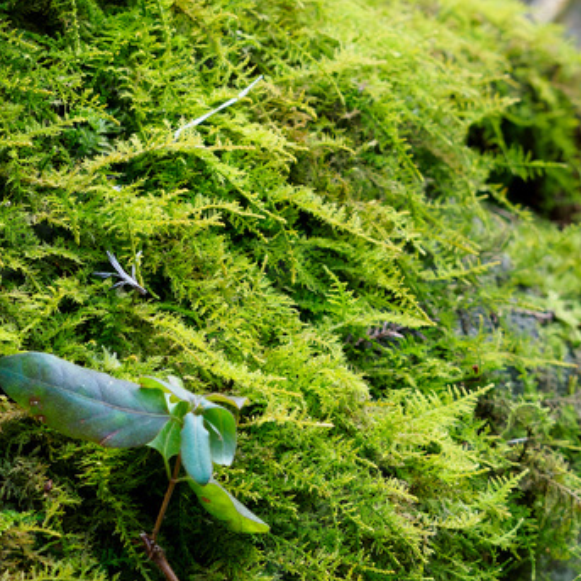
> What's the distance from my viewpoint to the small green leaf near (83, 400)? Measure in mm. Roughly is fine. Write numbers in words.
Two hundred twelve millimetres
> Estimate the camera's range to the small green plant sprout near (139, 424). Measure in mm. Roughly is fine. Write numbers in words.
Two hundred ten millimetres
